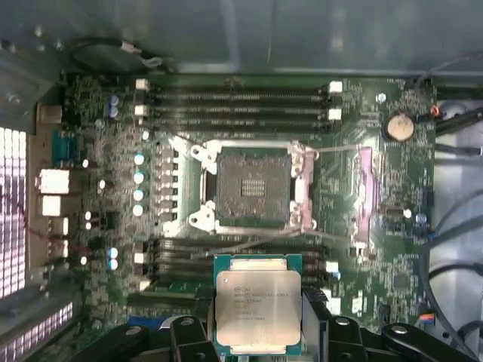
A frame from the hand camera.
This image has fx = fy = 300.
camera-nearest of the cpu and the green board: the cpu
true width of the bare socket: 59 mm
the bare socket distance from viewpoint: 241 mm
